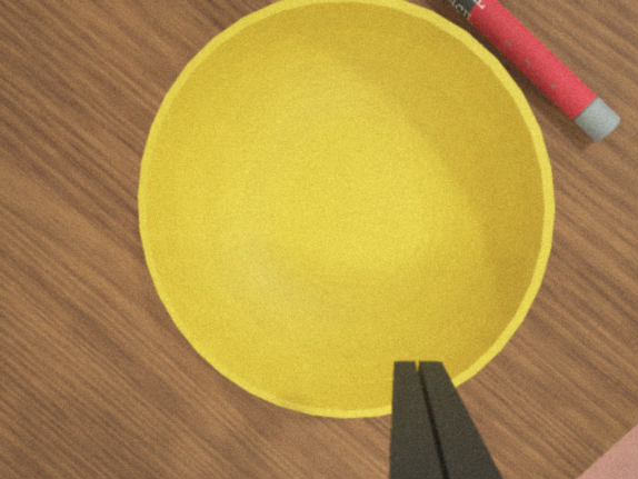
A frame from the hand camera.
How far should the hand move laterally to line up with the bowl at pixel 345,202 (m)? 0.015 metres to the left
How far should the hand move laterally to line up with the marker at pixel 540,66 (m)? 0.058 metres to the right
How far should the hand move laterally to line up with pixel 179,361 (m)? 0.099 metres to the left
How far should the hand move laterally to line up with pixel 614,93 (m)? 0.090 metres to the right
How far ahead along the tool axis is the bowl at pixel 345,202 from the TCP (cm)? ~11.6 centimetres
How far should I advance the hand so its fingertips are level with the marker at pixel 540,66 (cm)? ~11.3 centimetres
